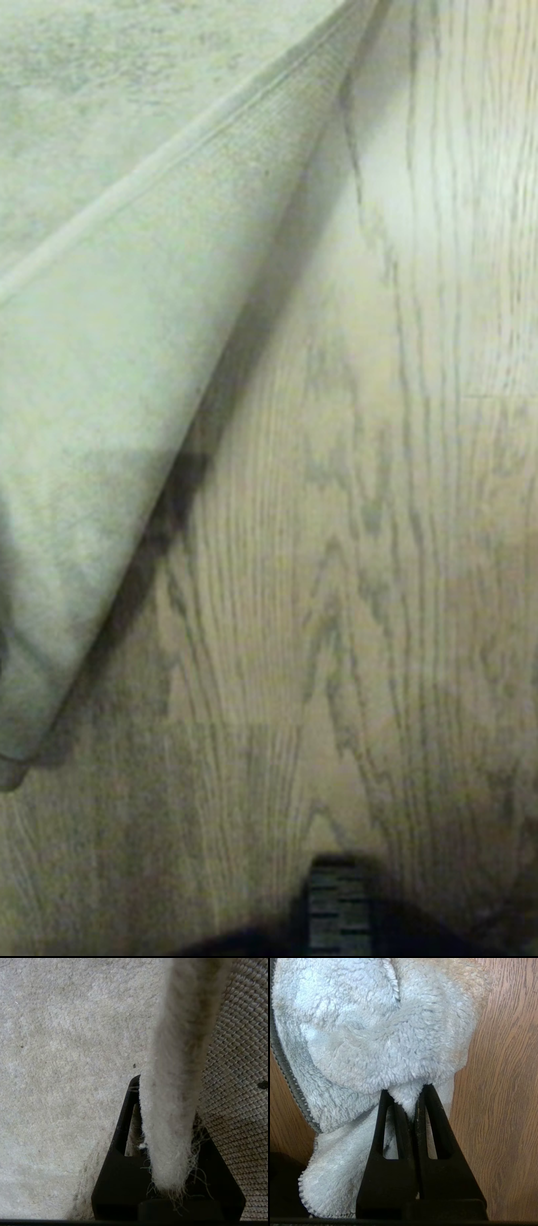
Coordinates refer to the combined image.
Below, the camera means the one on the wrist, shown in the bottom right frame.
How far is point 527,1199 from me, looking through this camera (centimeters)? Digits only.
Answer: 60.0
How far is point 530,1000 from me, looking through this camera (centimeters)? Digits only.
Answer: 40.5
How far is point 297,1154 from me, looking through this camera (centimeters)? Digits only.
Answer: 52.6
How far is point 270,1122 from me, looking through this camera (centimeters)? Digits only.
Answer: 49.1
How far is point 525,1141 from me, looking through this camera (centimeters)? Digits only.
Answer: 52.5
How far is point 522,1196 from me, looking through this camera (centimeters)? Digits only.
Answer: 59.5
